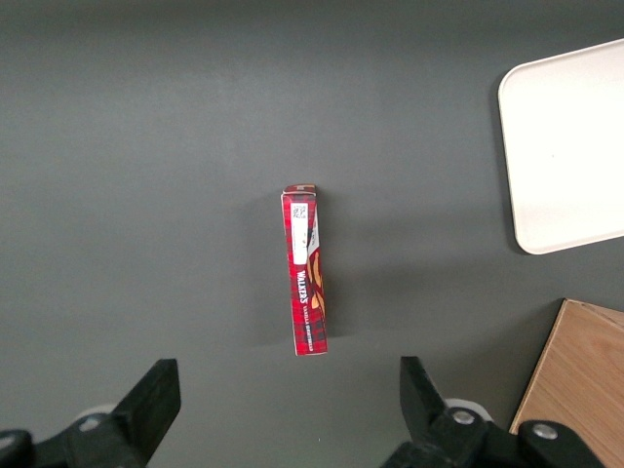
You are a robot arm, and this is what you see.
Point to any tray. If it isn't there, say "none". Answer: (x=561, y=147)
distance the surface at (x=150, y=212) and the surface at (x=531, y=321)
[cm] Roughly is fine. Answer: I'd say 60 cm.
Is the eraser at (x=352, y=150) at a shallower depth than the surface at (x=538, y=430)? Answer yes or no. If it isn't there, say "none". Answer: none
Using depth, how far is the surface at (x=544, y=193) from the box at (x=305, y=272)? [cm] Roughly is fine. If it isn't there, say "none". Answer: About 36 cm, straight-line.
